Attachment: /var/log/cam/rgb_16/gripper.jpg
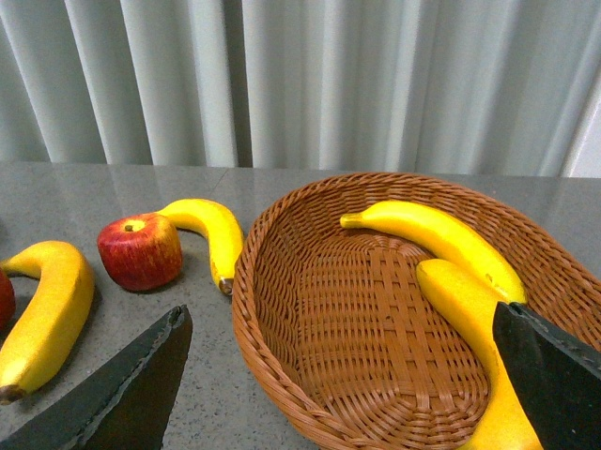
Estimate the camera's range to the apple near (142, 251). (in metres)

0.328

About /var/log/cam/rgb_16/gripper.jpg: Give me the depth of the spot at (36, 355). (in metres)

0.250

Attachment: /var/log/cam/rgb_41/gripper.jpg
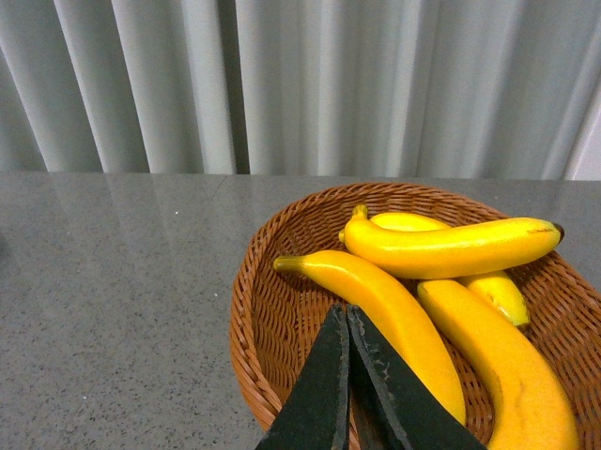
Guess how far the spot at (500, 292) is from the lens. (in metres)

0.298

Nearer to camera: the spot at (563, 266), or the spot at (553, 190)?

spot at (563, 266)

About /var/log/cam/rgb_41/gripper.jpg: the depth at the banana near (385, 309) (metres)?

0.279

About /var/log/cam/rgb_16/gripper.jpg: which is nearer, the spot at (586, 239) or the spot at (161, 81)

spot at (586, 239)

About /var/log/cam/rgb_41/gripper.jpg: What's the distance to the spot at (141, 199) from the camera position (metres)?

0.546

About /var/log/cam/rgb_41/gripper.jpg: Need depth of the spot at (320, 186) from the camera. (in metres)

0.589

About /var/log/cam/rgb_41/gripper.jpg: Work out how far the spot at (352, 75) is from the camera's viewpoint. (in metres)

0.572

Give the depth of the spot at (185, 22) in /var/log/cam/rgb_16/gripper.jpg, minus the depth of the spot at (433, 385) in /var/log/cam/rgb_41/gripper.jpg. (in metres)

0.353

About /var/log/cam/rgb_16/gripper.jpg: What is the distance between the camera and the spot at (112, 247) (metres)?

0.326

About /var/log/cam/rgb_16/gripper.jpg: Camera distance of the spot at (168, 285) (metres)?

0.359

